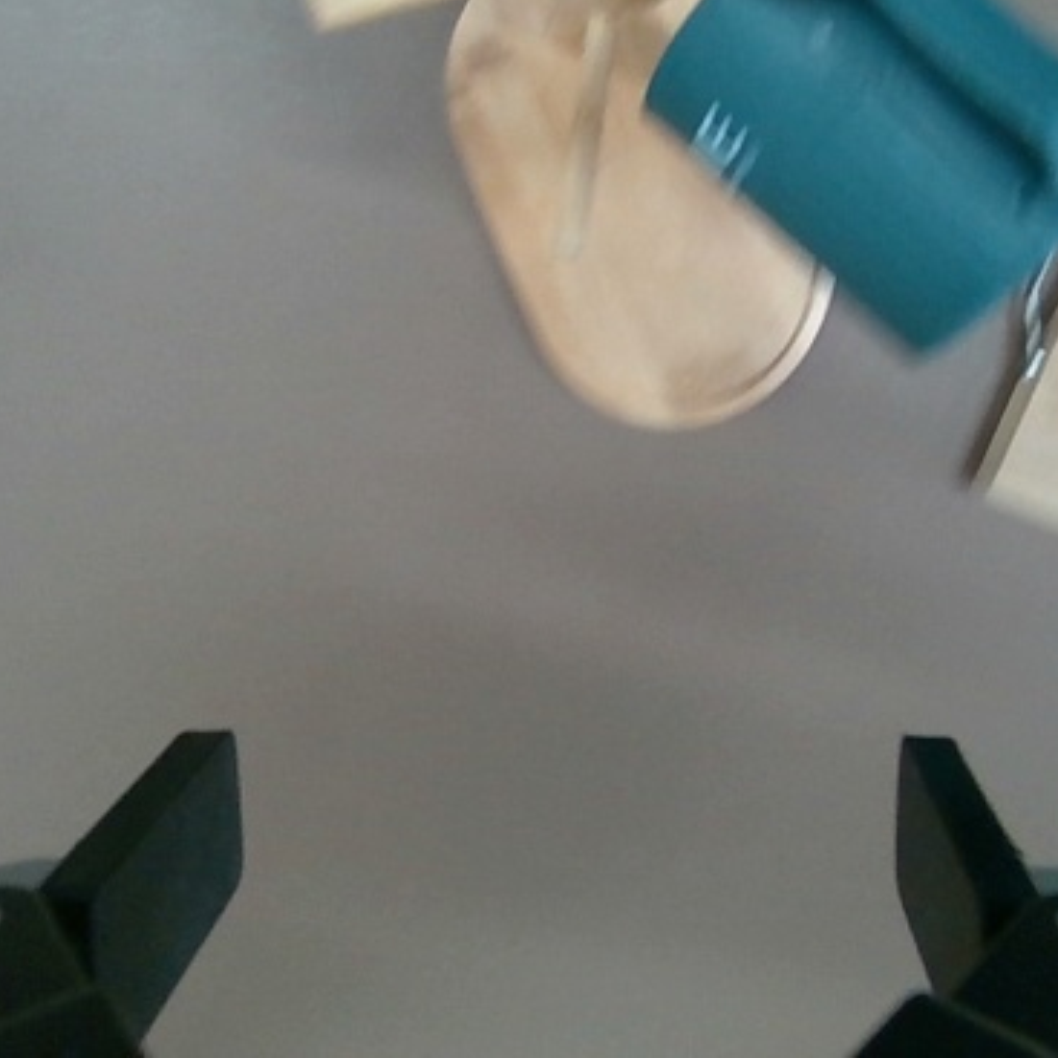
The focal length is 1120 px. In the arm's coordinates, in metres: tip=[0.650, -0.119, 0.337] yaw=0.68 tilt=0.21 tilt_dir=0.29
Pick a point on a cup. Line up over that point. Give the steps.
Cup: pixel (889, 110)
Where the gripper would land: (466, 397)
Error right in the image ~ 0.082 m
Error up in the image ~ 0.105 m
Image right, in the arm's axes = (cos(yaw), sin(yaw)) = (cos(0.68), sin(0.68)) = (0.778, 0.629)
Image up, in the arm's axes = (-sin(yaw), cos(yaw)) = (-0.629, 0.778)
Move = error right * image right + error up * image up = 0.082 * (0.778, 0.629) + 0.105 * (-0.629, 0.778) = (-0.002, 0.133) m
Goal = tip + move = (0.650, -0.119) + (-0.002, 0.133) = (0.648, 0.014) m
Length of the move = sqrt((-0.002)**2 + 0.133**2) = 0.133 m
Lined up to begin with (within 0.02 m)? 0.133 >= 0.02, so no
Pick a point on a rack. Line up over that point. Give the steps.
Rack: pixel (629, 295)
Where the gripper would land: (466, 397)
Error right in the image ~ 0.072 m
Error up in the image ~ 0.043 m
Image right, in the arm's axes = (cos(yaw), sin(yaw)) = (cos(0.68), sin(0.68)) = (0.778, 0.629)
Image up, in the arm's axes = (-sin(yaw), cos(yaw)) = (-0.629, 0.778)
Move = error right * image right + error up * image up = 0.072 * (0.778, 0.629) + 0.043 * (-0.629, 0.778) = (0.029, 0.079) m
Goal = tip + move = (0.650, -0.119) + (0.029, 0.079) = (0.679, -0.040) m
Length of the move = sqrt(0.029**2 + 0.079**2) = 0.084 m
Lined up to begin with (within 0.02 m)? 0.084 >= 0.02, so no
